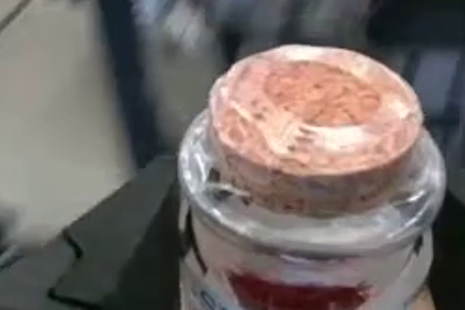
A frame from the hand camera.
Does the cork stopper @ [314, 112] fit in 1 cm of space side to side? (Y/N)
N.

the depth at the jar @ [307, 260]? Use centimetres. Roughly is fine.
Around 8 cm.

